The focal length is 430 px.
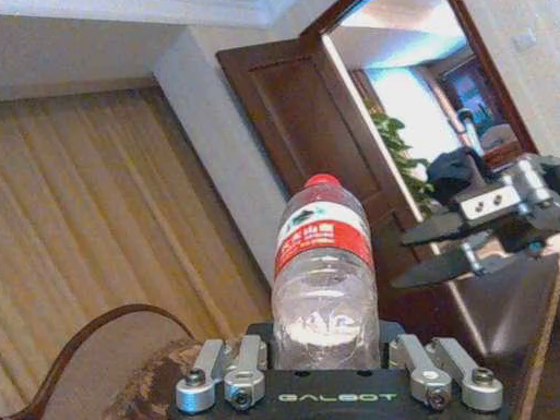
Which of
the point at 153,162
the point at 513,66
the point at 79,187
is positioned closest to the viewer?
the point at 513,66

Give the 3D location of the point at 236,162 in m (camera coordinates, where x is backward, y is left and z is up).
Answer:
(-2.466, 0.243, 0.269)

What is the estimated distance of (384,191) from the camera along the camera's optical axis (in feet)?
8.642

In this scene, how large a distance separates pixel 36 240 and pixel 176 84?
1143 mm

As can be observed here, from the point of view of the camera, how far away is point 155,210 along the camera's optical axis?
2.745 metres

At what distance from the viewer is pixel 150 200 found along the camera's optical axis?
2.753m

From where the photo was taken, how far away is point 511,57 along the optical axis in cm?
217.7

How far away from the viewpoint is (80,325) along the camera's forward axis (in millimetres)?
2189

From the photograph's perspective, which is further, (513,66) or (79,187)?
(79,187)

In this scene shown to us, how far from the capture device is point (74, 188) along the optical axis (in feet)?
8.117

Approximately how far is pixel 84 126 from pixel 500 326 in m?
2.642

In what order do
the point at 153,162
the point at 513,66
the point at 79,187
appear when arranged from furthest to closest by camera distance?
the point at 153,162, the point at 79,187, the point at 513,66

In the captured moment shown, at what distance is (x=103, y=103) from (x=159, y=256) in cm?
105.6

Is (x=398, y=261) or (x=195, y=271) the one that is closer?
(x=398, y=261)

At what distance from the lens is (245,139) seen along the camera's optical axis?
2.368 metres

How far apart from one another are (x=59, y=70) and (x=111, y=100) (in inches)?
24.50

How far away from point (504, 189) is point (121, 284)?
2.461 meters

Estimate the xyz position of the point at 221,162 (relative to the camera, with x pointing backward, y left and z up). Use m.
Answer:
(-2.544, 0.339, 0.277)

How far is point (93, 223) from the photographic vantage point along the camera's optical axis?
8.081 ft

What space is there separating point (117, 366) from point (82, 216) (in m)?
1.070

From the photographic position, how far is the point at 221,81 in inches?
92.69

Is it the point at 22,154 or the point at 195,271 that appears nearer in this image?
the point at 22,154

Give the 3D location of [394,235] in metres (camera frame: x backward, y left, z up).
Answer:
(-2.510, -0.681, -0.149)
